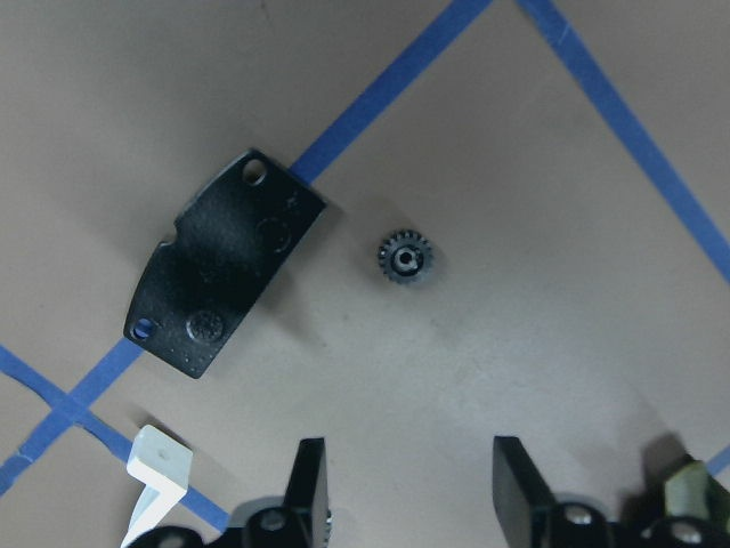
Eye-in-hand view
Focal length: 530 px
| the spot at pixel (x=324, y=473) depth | 6 inches |
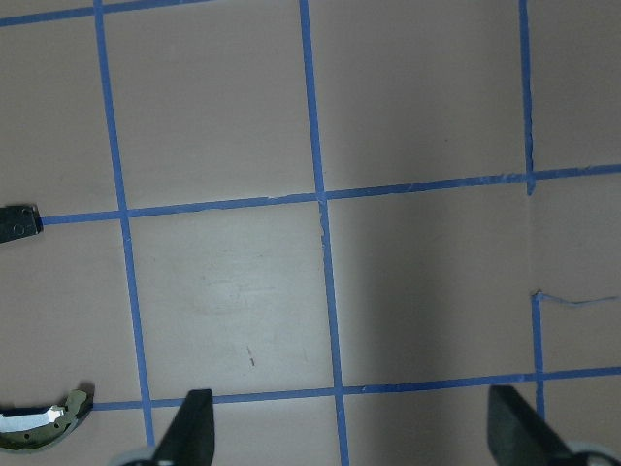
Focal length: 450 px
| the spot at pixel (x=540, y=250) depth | 21 inches |
